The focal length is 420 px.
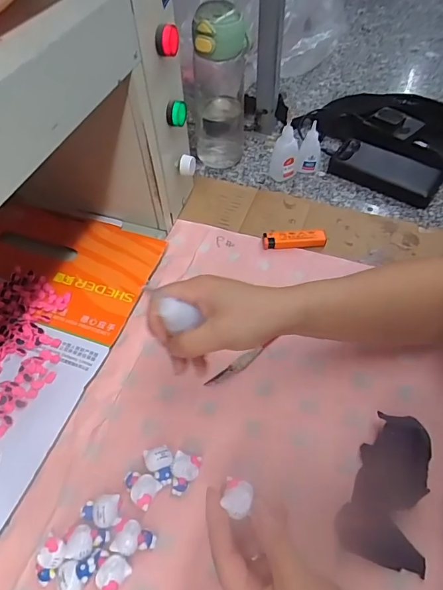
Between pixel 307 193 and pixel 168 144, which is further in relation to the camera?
pixel 307 193

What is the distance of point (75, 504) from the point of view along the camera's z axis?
1.216 feet

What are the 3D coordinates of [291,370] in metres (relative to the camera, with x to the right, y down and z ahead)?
(0.072, 0.079, 0.430)

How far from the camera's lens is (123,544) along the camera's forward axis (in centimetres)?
33.7

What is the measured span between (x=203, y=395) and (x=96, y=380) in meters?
0.116

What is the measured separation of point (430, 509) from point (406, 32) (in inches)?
37.70

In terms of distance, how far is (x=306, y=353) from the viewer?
0.434 meters

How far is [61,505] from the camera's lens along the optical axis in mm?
373

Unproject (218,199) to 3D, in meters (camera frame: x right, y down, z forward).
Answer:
(-0.004, -0.140, 0.608)

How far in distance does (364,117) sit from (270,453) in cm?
55.7

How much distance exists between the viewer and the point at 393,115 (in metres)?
0.651

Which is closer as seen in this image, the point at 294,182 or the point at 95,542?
the point at 95,542

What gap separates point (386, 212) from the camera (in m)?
0.585

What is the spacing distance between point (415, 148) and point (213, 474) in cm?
55.5

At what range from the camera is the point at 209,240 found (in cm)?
55.9

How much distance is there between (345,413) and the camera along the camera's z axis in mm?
410

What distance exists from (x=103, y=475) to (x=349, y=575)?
0.226m

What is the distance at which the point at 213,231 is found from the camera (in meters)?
0.571

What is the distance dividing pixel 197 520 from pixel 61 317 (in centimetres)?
26.0

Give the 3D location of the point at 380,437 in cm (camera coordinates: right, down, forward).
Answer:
(14.4, 12.9, 37.7)

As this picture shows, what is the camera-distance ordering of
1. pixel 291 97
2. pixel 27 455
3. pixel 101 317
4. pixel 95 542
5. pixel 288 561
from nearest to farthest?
pixel 288 561 → pixel 95 542 → pixel 27 455 → pixel 101 317 → pixel 291 97

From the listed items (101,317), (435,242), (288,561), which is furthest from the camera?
(435,242)

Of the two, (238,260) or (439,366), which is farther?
(238,260)
